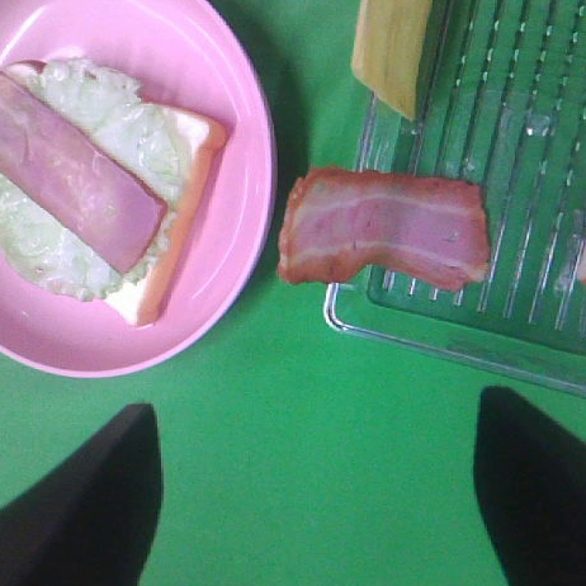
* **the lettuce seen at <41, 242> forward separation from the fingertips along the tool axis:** 206 millimetres
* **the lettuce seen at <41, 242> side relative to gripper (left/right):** left
